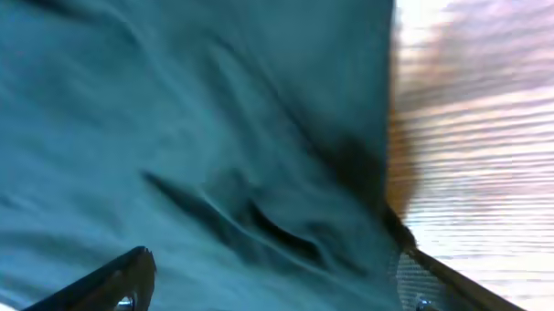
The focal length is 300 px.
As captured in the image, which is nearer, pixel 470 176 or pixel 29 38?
pixel 470 176

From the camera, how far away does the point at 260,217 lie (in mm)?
171

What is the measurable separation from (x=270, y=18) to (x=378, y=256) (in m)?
0.136

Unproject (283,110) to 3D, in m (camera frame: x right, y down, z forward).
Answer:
(0.003, -0.022, 0.147)

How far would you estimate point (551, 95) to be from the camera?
0.384ft

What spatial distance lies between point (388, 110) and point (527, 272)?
0.364ft

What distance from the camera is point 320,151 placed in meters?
0.151

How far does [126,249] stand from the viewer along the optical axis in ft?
0.710

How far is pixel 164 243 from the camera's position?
0.200m

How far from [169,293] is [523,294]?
224 mm

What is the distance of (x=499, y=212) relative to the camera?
0.465 feet

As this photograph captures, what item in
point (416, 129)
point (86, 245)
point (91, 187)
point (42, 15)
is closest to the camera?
point (416, 129)

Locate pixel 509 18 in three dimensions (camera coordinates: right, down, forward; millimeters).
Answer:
(88, -52, 111)

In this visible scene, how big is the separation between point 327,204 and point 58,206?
0.201 metres

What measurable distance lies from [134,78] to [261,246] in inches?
4.72

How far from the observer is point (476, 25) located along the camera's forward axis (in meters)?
0.115

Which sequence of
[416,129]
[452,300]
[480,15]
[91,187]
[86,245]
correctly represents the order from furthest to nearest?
[86,245]
[91,187]
[416,129]
[480,15]
[452,300]

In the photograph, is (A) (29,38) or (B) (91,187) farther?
(B) (91,187)

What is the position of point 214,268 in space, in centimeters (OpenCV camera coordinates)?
(-4.1, 7.5, 19.5)

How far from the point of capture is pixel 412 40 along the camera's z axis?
4.84 inches

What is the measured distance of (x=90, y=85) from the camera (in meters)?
0.172

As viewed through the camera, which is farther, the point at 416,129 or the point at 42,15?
the point at 42,15

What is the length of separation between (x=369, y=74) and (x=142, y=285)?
0.119 metres
